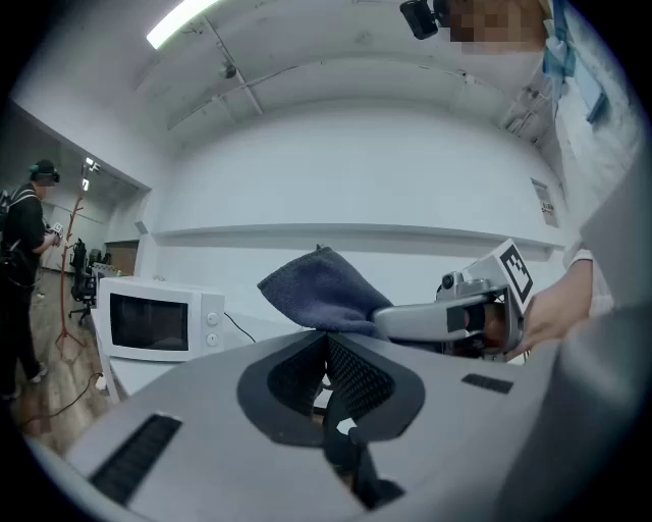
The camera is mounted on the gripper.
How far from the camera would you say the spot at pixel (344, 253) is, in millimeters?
About 1110 millimeters.

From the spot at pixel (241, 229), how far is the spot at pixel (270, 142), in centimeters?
Roughly 95.3 centimeters in a straight line.

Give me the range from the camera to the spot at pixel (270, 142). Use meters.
Approximately 1.298 meters.

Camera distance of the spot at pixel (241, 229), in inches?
Maybe 49.3 inches.

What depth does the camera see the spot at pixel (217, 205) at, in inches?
The depth is 49.7 inches.

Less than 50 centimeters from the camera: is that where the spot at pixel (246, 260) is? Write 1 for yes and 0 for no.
0

